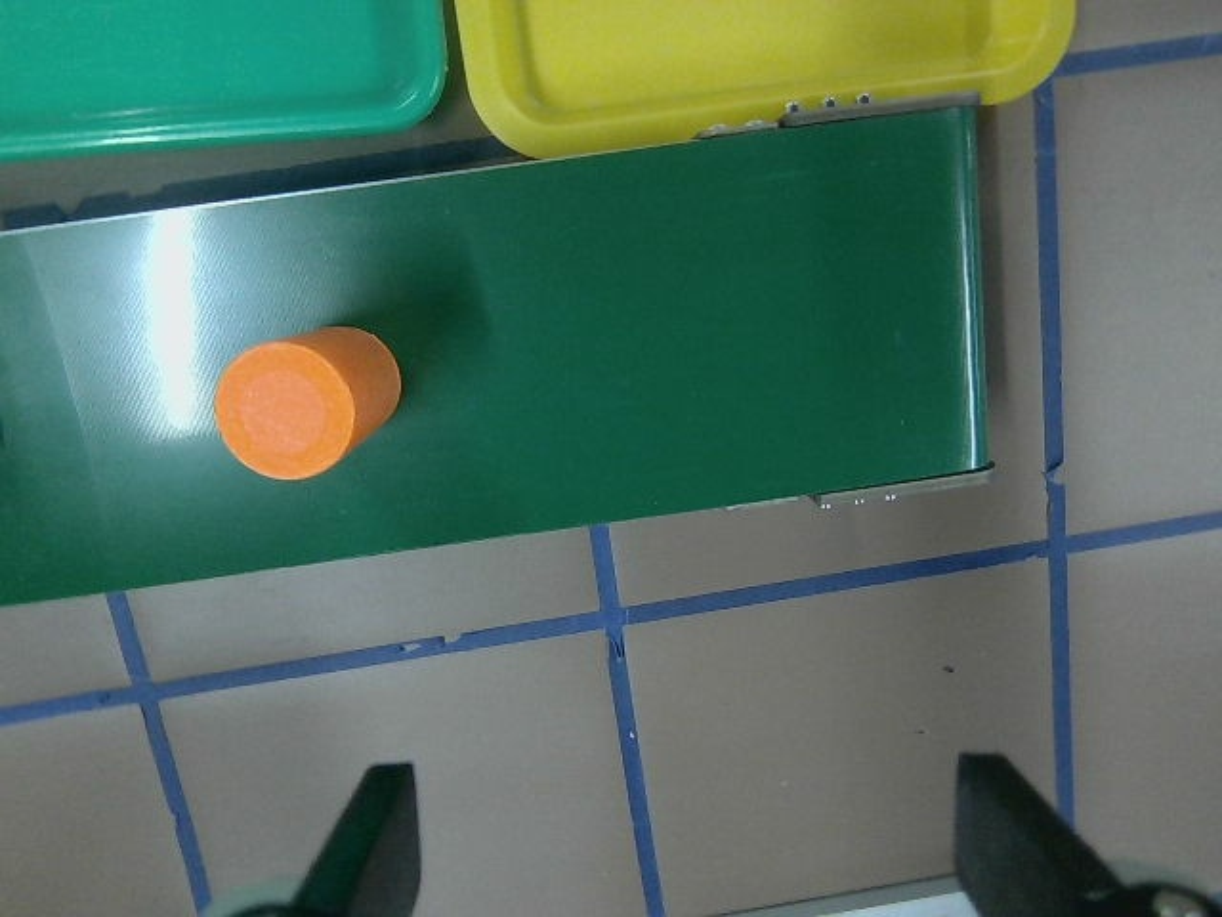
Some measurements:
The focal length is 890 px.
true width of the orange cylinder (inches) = 1.7
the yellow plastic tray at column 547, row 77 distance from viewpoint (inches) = 15.8
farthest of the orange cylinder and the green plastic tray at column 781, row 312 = green plastic tray
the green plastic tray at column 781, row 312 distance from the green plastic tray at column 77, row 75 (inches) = 12.8
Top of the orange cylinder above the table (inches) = 5.8
